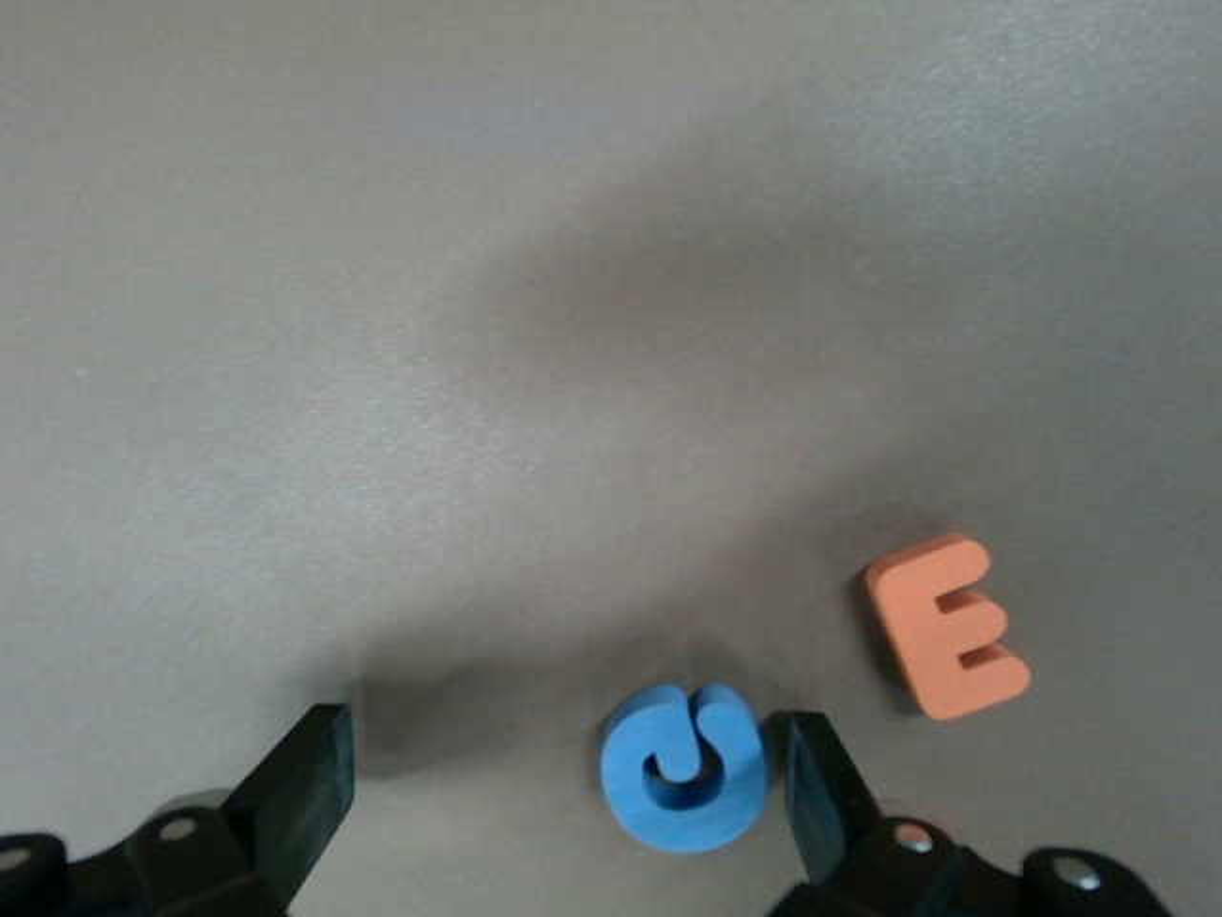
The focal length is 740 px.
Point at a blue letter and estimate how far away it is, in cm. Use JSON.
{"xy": [684, 765], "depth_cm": 14.2}
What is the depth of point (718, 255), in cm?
13.6
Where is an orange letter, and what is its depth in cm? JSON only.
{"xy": [948, 627], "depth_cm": 13.5}
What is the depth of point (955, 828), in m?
0.149
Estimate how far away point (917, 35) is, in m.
0.129
